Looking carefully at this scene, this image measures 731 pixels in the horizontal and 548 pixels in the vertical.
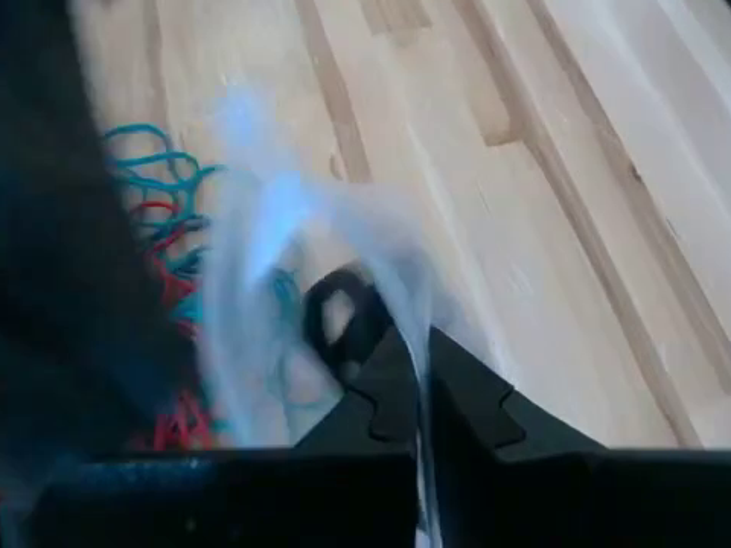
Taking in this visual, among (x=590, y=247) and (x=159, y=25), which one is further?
(x=159, y=25)

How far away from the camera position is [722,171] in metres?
0.31

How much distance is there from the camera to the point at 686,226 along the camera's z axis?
289mm

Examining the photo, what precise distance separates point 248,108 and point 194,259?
102 mm

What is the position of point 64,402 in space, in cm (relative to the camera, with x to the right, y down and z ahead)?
(-4.1, 1.7, 6.7)

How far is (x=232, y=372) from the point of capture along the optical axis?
0.24 m

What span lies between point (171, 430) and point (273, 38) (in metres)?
0.24

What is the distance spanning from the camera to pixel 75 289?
6.3 cm

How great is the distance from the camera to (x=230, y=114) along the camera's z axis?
295 mm

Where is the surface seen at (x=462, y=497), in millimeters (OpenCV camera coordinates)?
(14, 32, 71)

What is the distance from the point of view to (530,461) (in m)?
0.05

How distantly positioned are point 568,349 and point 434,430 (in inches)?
7.82

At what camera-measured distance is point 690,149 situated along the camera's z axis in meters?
0.31

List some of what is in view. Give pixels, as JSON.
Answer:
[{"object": "clear plastic bag", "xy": [267, 258]}]

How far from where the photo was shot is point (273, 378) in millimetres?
240

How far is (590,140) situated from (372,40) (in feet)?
0.51

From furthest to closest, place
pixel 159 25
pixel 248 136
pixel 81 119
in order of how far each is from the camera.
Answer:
pixel 159 25 → pixel 248 136 → pixel 81 119

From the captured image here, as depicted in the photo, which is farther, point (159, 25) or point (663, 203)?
point (159, 25)
